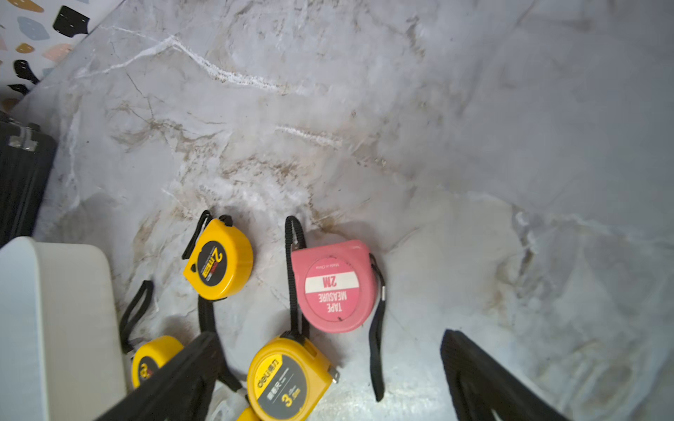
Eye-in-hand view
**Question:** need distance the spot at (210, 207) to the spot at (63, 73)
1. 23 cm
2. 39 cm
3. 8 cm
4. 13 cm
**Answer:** 2

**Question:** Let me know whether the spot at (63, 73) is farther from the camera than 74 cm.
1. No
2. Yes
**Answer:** 1

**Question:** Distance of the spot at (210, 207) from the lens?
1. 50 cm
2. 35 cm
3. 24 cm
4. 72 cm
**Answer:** 3

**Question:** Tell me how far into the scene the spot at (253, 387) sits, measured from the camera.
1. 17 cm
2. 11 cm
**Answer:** 1

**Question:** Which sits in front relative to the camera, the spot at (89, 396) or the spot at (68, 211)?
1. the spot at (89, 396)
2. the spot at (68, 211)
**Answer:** 1

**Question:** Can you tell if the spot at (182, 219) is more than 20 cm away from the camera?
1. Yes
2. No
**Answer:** 1

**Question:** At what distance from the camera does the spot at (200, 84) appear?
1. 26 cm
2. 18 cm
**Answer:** 1

